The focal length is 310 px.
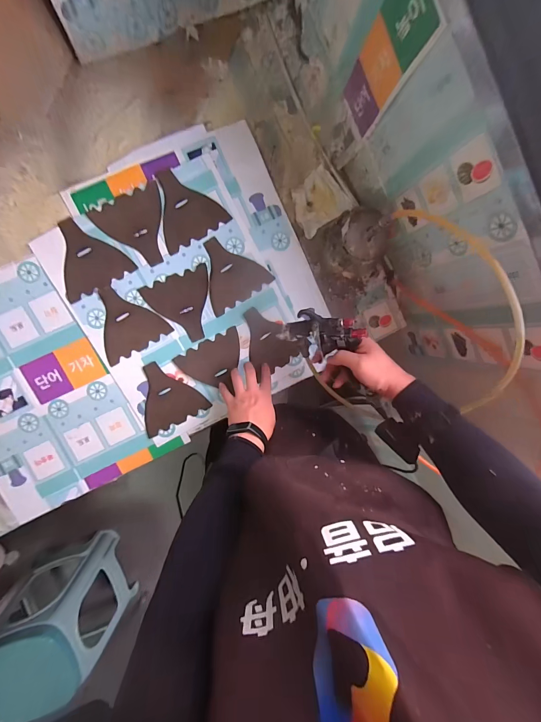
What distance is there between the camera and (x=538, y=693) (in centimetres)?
16.2

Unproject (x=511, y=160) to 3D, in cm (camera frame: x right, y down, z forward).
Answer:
(27.0, -22.5, 34.6)

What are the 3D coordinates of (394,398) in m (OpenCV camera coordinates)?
(0.182, 0.055, 0.451)

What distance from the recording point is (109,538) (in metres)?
1.344

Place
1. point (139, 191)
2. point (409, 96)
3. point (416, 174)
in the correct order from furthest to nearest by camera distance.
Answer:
point (139, 191) > point (416, 174) > point (409, 96)

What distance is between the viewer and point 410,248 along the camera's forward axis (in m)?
0.564

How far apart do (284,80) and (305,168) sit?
0.549 feet

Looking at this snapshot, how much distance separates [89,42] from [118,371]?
1.895 ft

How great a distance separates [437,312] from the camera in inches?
22.40

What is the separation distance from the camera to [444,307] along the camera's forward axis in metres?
0.547

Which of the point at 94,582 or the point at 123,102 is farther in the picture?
the point at 94,582

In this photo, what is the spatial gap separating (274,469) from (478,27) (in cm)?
51.5

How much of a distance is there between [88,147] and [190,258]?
0.273 meters

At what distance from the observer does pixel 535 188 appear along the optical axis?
336 millimetres

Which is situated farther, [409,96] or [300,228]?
[300,228]

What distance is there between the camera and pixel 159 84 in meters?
0.594

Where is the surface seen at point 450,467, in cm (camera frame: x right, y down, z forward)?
(23.8, 14.1, 40.7)

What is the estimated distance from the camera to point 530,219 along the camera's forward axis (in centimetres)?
35.6

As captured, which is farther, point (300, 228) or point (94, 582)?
point (94, 582)

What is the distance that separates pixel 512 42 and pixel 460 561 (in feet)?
1.545

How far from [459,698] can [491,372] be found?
1.503 feet

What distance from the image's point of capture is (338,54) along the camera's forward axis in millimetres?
502

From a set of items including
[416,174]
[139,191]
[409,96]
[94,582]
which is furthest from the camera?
[94,582]
